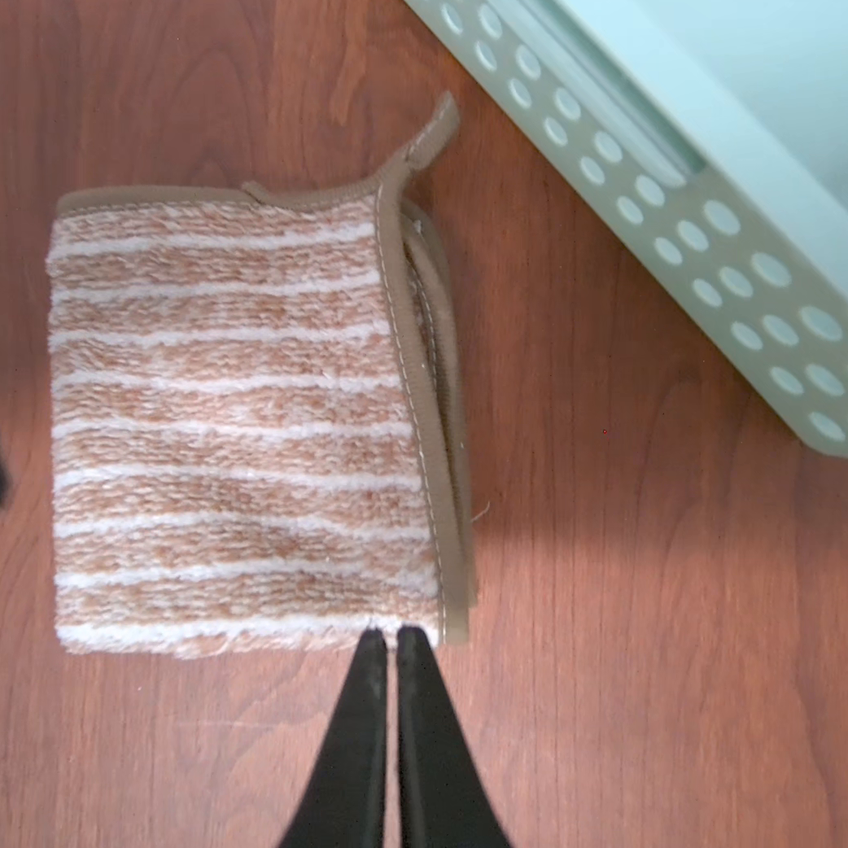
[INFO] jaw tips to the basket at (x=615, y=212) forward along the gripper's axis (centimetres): 9.3
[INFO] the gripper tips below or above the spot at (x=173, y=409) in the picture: below
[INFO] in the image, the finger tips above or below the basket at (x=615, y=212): below
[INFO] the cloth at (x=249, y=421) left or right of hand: left
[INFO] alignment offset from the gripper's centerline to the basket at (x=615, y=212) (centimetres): right: 5.8, up: 5.3
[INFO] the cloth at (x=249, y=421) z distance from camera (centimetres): 16.0
